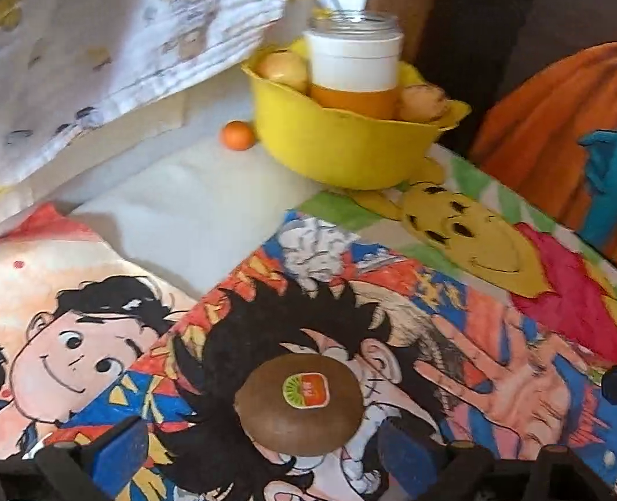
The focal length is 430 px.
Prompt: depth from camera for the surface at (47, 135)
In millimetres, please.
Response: 244mm.

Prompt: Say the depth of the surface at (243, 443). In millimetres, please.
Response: 213mm.

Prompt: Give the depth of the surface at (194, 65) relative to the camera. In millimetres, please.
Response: 326mm.

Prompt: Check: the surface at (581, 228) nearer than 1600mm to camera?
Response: Yes.

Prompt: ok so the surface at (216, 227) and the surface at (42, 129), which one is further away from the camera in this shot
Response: The surface at (216, 227).

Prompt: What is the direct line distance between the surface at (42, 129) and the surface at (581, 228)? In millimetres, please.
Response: 813mm.

